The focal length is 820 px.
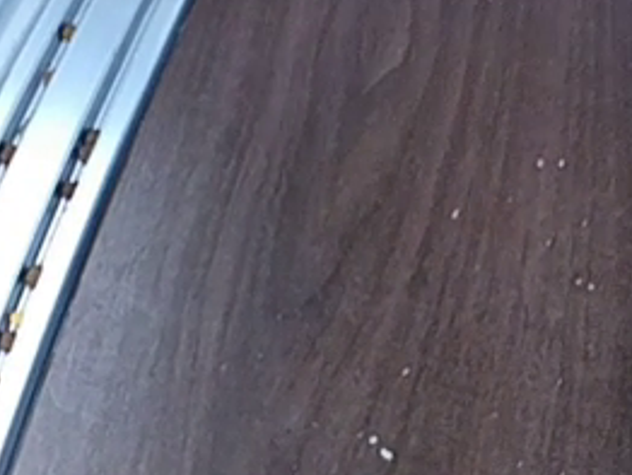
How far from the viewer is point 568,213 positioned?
33.8cm

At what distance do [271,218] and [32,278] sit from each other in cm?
9.5

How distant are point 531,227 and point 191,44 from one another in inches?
6.46

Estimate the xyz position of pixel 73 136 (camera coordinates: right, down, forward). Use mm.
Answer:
(-98, -40, 318)

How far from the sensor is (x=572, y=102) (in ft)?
1.186

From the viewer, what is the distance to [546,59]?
36.8 centimetres

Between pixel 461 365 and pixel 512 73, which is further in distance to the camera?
pixel 512 73

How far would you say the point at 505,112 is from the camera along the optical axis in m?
0.353

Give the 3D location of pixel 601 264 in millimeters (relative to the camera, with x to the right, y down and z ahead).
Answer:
(120, 13, 331)

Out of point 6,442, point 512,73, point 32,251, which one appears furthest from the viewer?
point 512,73

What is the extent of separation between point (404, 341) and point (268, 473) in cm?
7.1

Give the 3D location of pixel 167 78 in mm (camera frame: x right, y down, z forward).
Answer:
(-63, -66, 336)

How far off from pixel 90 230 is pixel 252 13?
0.404 ft

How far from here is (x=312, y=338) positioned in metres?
0.302

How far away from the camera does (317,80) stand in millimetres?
346

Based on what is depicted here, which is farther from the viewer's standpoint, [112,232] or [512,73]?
[512,73]

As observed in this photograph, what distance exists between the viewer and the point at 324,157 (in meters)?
0.331

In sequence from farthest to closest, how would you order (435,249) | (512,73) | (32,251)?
(512,73) > (435,249) > (32,251)

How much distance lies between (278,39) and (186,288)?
0.120 metres

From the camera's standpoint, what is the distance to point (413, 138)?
0.341 metres

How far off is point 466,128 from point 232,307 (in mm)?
128

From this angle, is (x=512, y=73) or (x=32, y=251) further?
(x=512, y=73)

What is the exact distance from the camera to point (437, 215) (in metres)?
0.329
